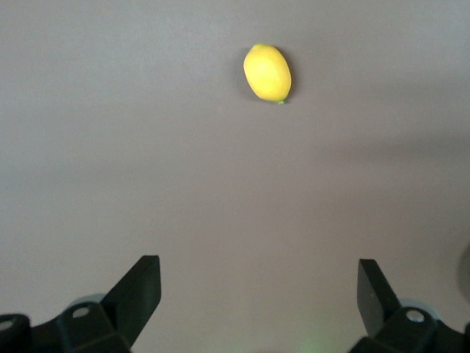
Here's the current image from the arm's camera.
[request] Is the lemon still farther away than 8 inches along the line the tool tip is pointing?
[reply] yes
